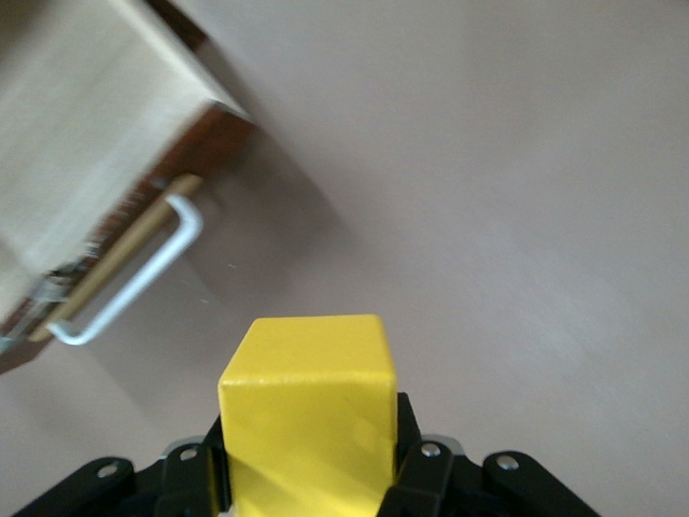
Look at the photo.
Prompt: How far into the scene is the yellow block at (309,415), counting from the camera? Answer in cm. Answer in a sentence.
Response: The yellow block at (309,415) lies at roughly 11.9 centimetres from the camera.

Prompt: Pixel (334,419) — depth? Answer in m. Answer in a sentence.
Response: Looking through the camera, pixel (334,419) is about 0.119 metres away.

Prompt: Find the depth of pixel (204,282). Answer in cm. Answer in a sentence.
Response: Looking through the camera, pixel (204,282) is about 48.5 centimetres away.

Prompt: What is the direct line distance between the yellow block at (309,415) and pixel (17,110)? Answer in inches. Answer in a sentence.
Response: The straight-line distance between the yellow block at (309,415) and pixel (17,110) is 16.3 inches.

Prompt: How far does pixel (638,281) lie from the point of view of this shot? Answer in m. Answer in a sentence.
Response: Pixel (638,281) has a depth from the camera of 0.412 metres.

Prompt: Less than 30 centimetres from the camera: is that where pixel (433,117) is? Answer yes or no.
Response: no

